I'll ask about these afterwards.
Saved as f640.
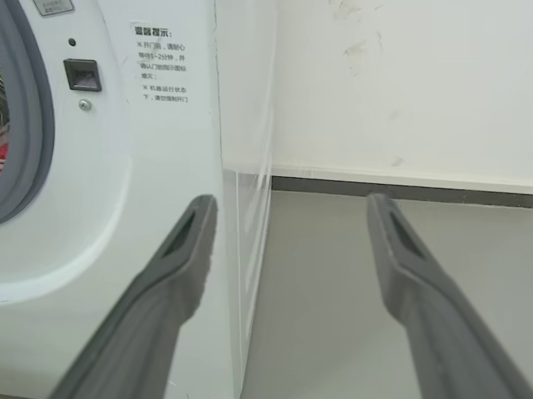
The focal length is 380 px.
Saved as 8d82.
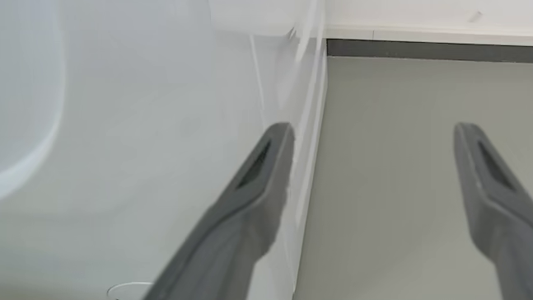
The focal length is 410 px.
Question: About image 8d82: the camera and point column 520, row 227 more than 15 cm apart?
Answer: No

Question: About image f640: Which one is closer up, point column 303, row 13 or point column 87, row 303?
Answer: Point column 87, row 303

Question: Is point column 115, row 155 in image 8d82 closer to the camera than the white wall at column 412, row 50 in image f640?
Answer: Yes

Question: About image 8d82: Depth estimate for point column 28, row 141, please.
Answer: 31.4 cm

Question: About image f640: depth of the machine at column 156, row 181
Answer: 29.1 cm

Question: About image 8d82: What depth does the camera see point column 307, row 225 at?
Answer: 59.4 cm

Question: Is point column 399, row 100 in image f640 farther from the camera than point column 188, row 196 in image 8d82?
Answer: Yes

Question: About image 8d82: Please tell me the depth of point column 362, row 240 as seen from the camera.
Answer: 56.0 cm

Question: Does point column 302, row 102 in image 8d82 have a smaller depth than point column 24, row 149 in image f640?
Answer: No

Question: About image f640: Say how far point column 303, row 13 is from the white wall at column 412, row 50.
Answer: 23.6 cm

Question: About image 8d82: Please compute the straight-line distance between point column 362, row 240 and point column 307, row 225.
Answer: 8.2 cm

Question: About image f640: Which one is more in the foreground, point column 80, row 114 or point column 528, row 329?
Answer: Point column 80, row 114

